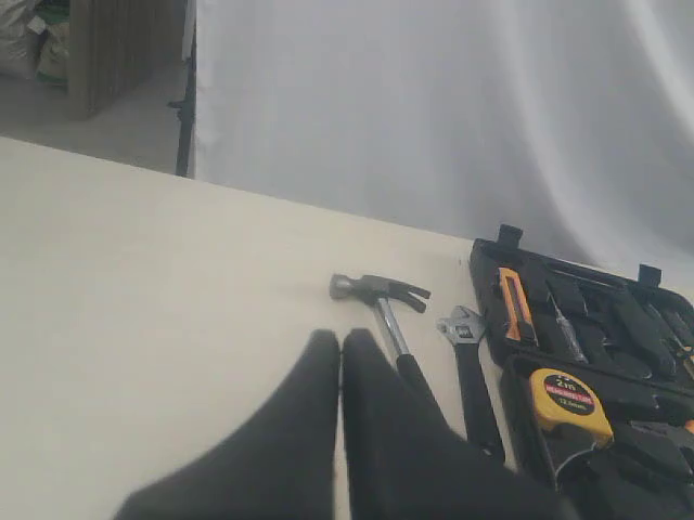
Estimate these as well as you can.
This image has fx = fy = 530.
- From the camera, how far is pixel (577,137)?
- Depth: 67.8 cm.
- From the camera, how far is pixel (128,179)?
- Depth: 49.5 cm.
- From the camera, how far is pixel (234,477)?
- Depth: 6.0 cm.
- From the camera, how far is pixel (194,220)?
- Depth: 46.3 cm.
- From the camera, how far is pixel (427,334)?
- Depth: 40.8 cm.
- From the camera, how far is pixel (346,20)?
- Depth: 65.0 cm.
